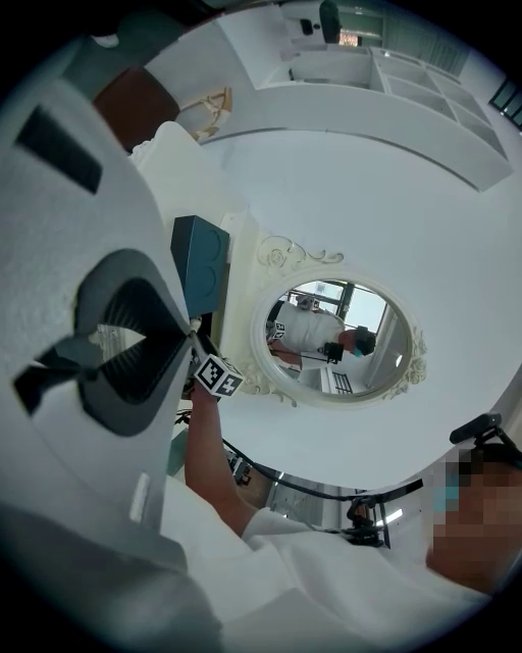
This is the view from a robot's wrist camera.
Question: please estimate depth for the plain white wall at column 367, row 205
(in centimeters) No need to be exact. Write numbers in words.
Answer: forty-one centimetres

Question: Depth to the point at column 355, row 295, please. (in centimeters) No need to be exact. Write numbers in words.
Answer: fifty centimetres

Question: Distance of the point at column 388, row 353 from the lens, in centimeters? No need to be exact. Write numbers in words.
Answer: fifty centimetres

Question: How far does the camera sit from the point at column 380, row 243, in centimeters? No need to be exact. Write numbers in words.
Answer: forty-two centimetres

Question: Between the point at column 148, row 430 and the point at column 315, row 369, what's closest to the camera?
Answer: the point at column 148, row 430

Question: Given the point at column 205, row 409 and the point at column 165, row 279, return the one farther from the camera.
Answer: the point at column 205, row 409

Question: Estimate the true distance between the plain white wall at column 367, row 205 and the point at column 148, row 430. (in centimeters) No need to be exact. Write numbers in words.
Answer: seventy-six centimetres

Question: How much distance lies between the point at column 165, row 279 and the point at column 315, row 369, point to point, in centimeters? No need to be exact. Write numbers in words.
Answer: sixty-four centimetres

